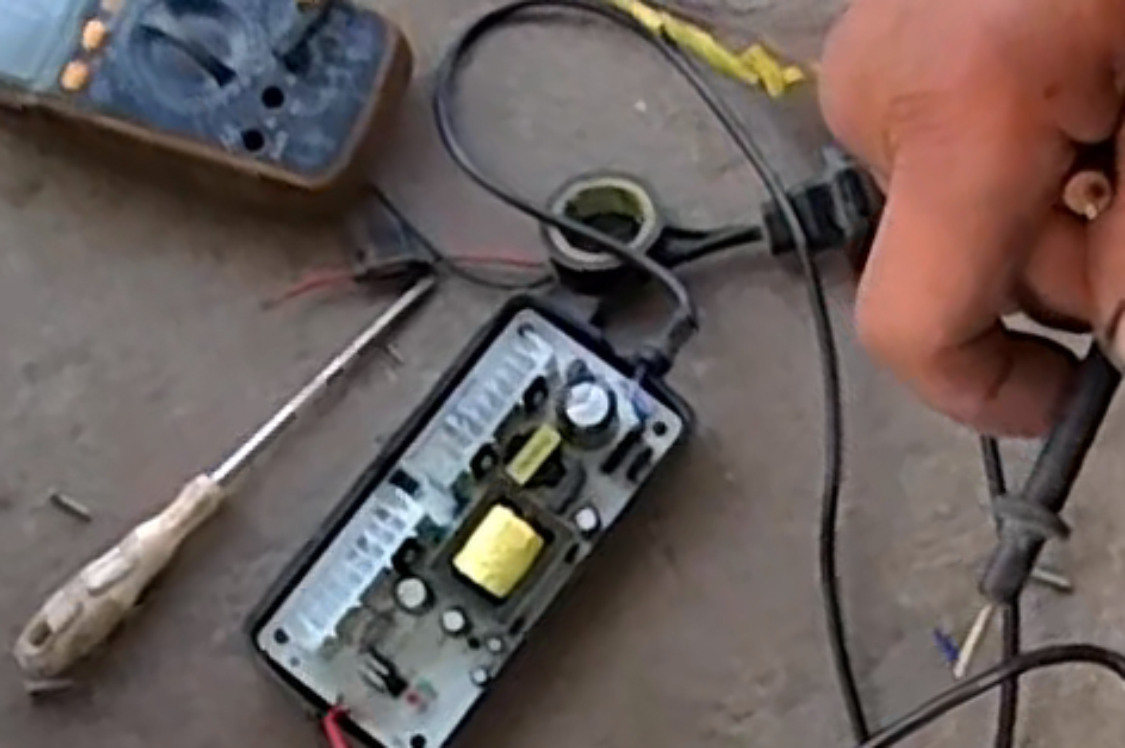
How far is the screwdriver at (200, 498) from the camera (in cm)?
60.3
